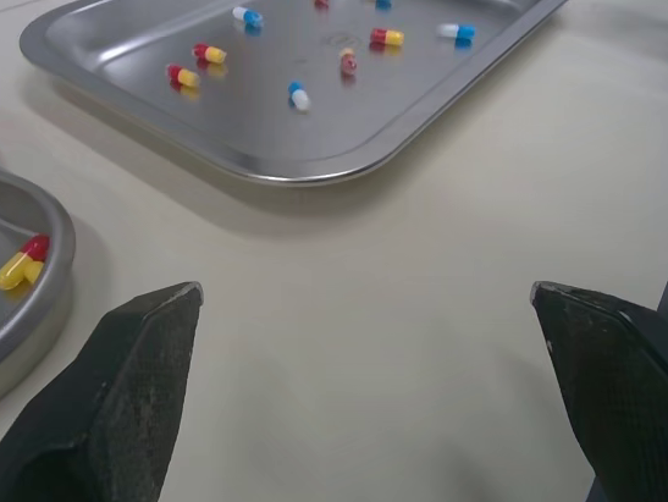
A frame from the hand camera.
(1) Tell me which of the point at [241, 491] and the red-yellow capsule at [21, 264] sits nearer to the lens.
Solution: The point at [241, 491]
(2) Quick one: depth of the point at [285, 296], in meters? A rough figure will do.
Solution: 0.16 m
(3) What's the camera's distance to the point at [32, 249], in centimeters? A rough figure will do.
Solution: 16 cm
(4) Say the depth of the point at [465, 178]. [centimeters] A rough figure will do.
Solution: 21 cm
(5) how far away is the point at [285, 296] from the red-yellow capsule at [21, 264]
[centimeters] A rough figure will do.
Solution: 9 cm
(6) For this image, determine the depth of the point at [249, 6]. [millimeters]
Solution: 326 mm
